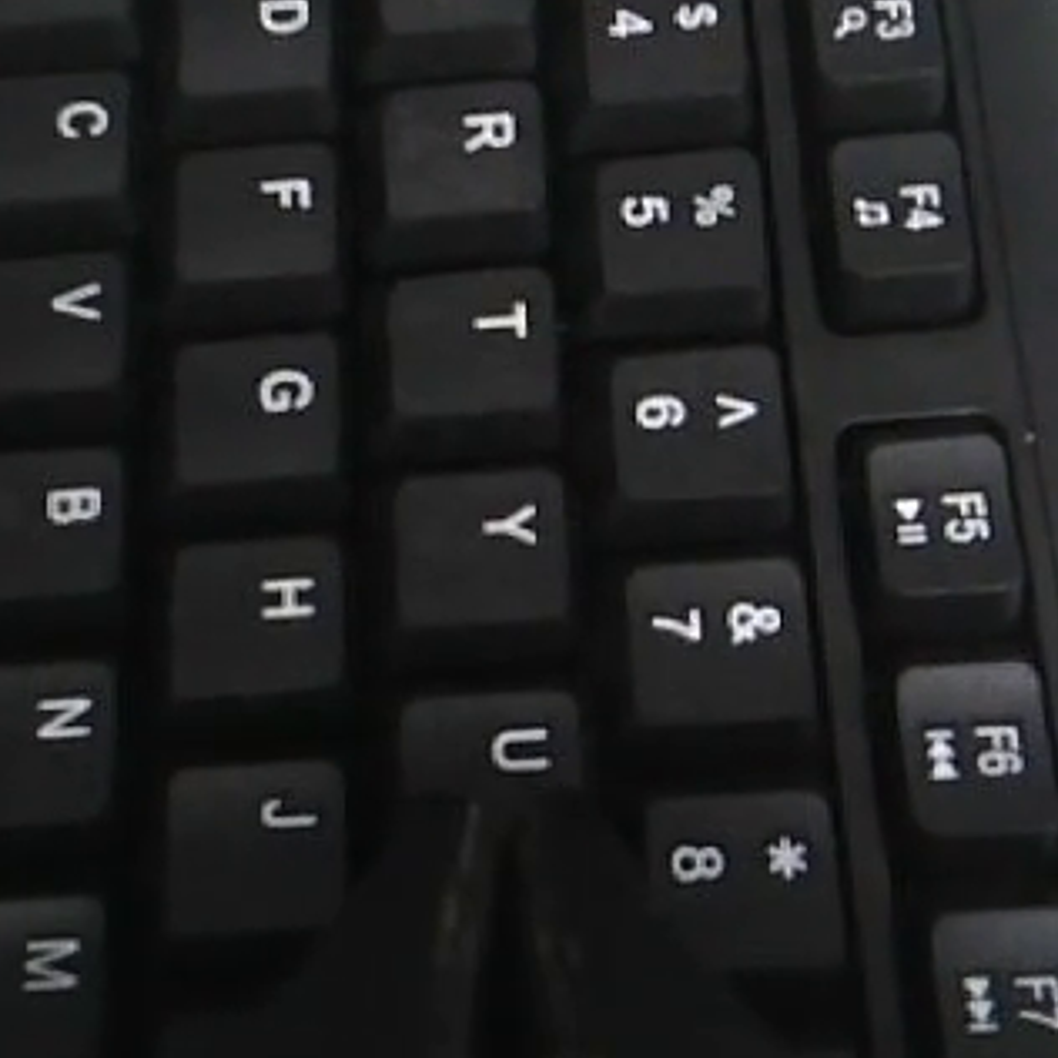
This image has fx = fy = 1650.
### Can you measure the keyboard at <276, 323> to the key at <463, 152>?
About 0.9in, straight-line.

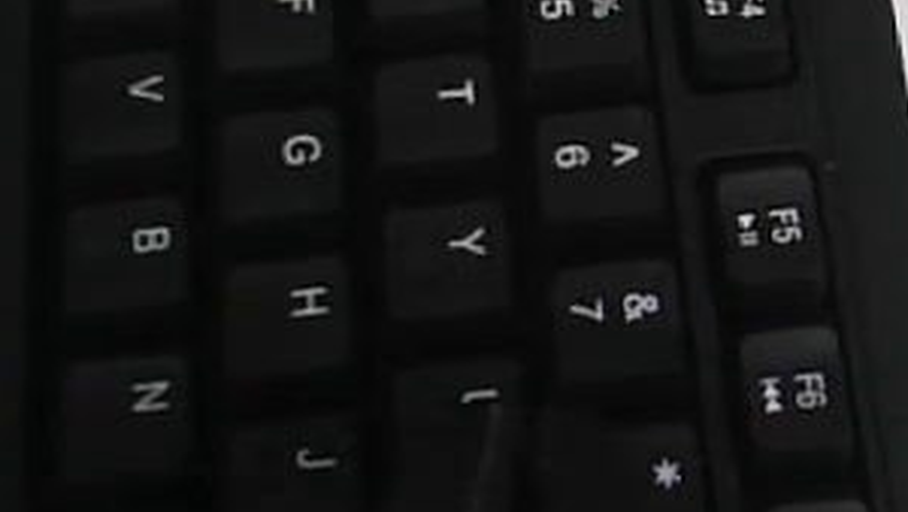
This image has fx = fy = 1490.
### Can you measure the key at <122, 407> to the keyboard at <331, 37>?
About 2.0in, straight-line.

